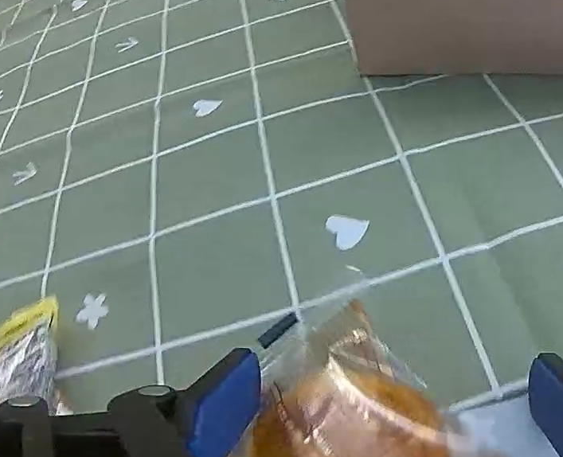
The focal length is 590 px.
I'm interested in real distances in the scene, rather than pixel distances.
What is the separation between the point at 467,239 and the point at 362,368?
0.230 feet

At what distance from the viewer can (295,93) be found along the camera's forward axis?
0.263 m

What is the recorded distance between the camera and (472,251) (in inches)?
7.19

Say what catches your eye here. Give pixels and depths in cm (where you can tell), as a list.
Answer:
- green tablecloth [227, 131]: 25.8 cm
- orange pastry packet [350, 442]

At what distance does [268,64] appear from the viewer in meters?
0.287

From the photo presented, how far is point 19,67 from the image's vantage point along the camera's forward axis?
0.375m

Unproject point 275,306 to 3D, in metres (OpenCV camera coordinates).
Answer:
(-0.002, 0.025, 0.193)

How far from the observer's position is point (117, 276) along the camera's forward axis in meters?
0.221

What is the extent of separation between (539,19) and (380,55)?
7.0cm

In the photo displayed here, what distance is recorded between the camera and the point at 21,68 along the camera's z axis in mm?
372

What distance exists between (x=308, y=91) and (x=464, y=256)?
11.6 cm

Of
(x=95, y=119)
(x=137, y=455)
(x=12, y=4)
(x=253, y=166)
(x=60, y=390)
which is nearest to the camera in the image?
(x=137, y=455)

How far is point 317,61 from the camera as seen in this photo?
0.277m

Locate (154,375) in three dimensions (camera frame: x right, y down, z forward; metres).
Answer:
(-0.043, 0.048, 0.190)

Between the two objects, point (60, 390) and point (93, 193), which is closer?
point (60, 390)

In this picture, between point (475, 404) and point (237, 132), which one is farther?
point (237, 132)

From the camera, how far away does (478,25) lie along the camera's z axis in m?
0.223

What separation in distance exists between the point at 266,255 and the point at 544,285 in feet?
0.307
